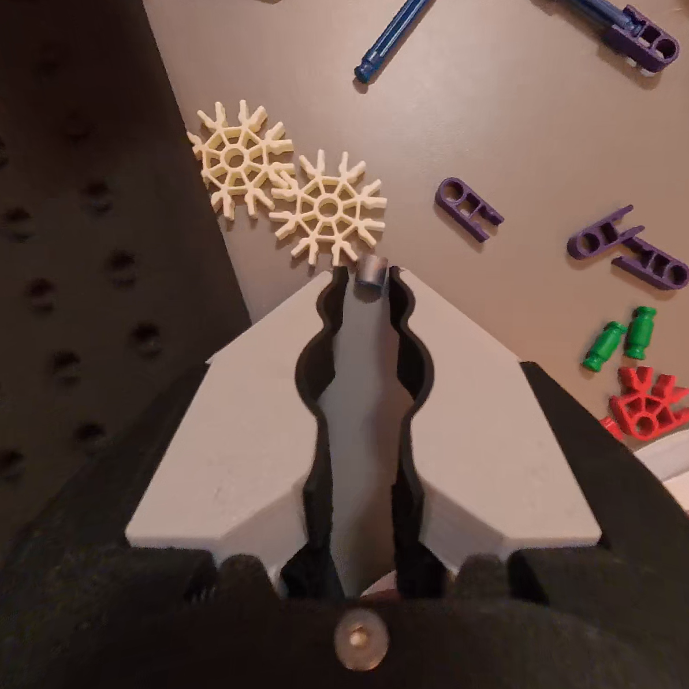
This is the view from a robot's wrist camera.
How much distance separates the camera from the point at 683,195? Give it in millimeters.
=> Close to 151 mm.
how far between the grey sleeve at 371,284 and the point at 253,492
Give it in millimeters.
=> I get 93 mm.
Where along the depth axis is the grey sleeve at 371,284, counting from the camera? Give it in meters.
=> Depth: 0.150 m.
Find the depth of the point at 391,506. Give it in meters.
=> Its depth is about 0.157 m.
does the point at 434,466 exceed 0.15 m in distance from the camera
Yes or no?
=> no
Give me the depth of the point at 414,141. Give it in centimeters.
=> I'd say 15.2 cm.
